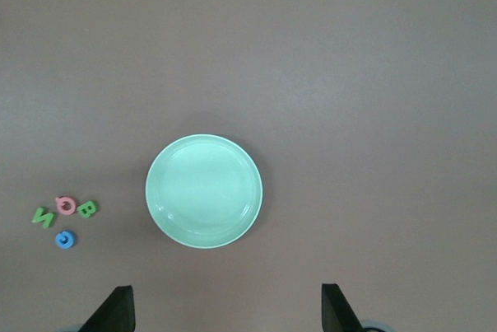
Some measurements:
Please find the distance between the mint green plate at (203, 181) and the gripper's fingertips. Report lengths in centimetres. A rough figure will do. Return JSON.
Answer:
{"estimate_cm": 40}
